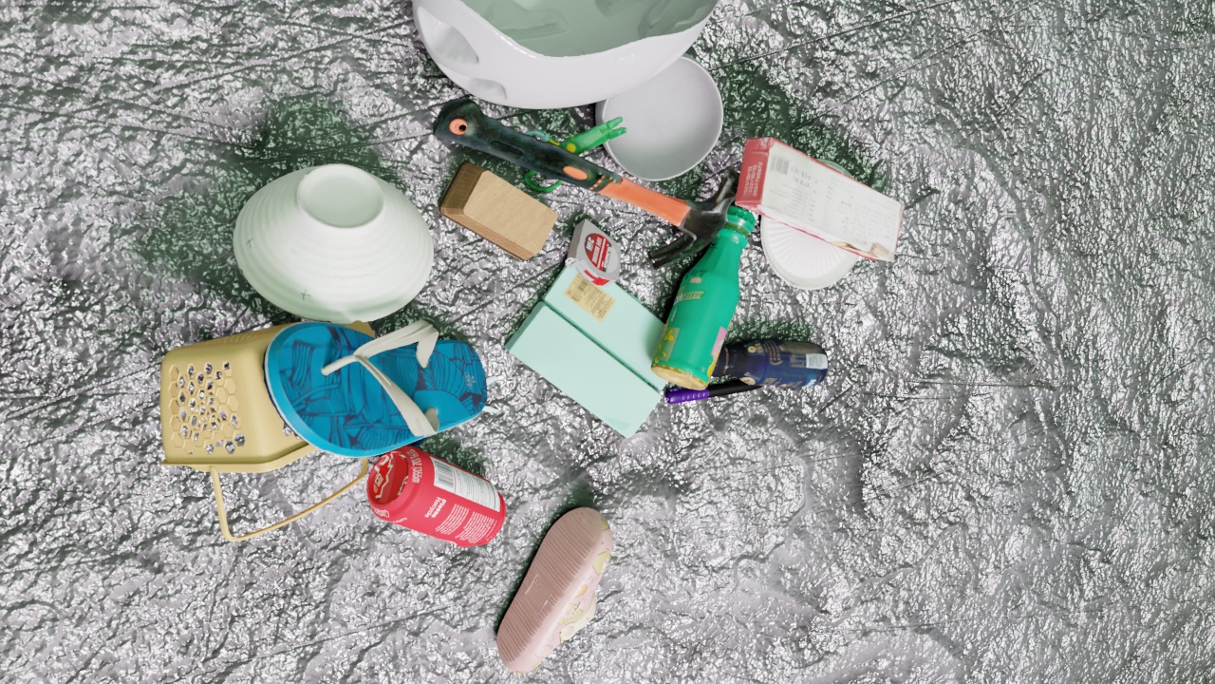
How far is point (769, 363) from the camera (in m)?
1.013
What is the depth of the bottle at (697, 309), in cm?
98.5
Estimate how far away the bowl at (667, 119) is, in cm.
92.4
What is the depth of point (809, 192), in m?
0.966
